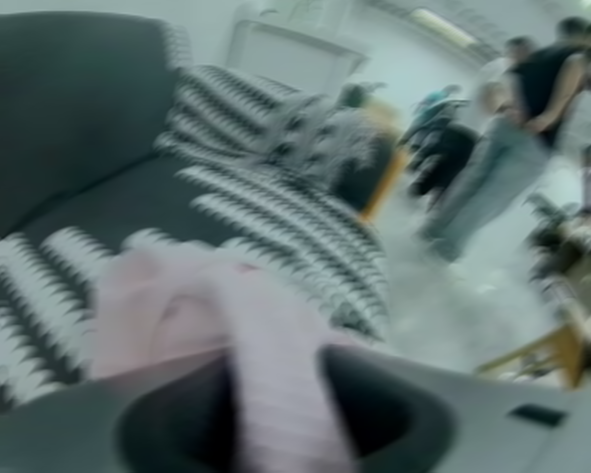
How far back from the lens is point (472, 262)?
142.9 cm
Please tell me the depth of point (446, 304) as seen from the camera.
97.6 cm
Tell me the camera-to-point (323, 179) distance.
49.2 cm
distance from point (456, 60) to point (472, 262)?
422.1 cm
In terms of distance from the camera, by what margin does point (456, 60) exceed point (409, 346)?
230.8 cm
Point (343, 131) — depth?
44.2 cm
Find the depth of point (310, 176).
50.1 cm
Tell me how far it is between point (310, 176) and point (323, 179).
3.2 cm
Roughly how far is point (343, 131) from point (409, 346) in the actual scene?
76.2 cm
